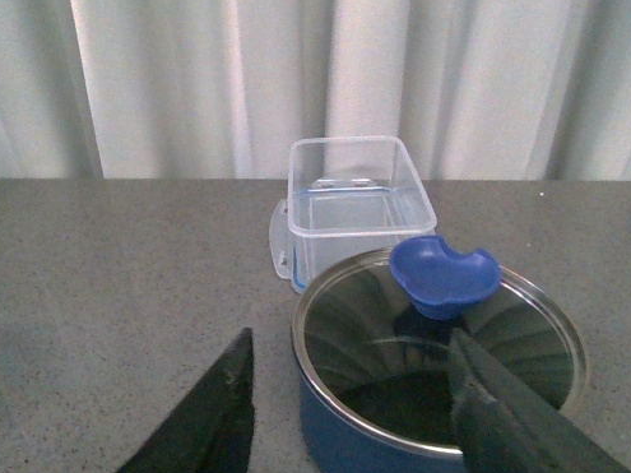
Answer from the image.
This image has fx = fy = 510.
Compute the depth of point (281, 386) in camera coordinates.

Approx. 38.4 centimeters.

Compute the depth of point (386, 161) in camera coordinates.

Approx. 64.1 centimeters.

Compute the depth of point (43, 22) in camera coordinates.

Approx. 60.0 centimeters.

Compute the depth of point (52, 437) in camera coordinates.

Approx. 34.2 centimeters.

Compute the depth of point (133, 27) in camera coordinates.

Approx. 58.5 centimeters.

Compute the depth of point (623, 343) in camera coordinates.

Approx. 43.2 centimeters.

